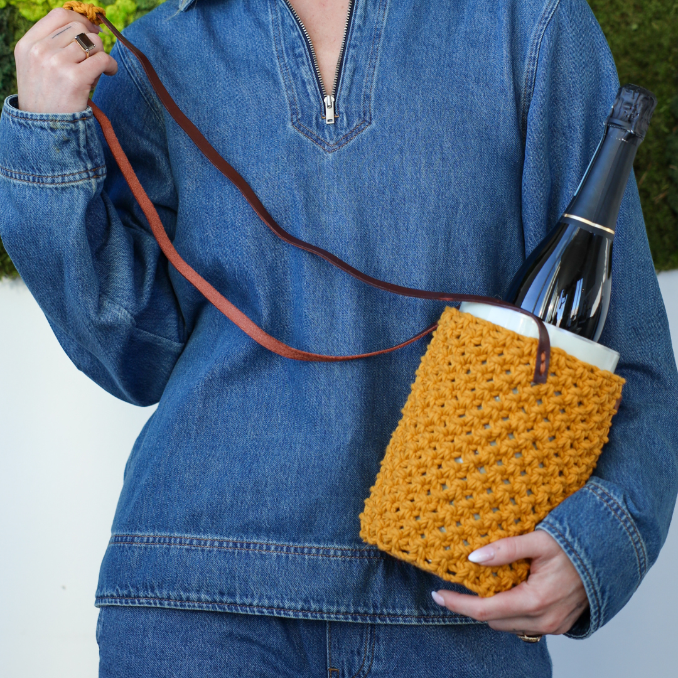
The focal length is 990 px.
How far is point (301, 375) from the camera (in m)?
0.95
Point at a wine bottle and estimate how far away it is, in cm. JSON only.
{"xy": [587, 230], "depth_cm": 86.8}
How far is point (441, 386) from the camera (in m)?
0.83
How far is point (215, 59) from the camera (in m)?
1.02
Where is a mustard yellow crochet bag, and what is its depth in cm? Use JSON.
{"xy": [484, 450], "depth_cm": 80.1}
